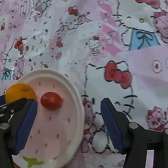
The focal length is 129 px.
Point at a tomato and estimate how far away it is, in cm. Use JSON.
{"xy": [51, 100], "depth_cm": 20.9}
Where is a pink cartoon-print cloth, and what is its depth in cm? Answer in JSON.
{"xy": [157, 33], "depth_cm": 15.8}
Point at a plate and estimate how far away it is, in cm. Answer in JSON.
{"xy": [71, 87], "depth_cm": 20.2}
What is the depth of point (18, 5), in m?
0.41
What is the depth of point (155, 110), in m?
0.13
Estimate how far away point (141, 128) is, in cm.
6.9
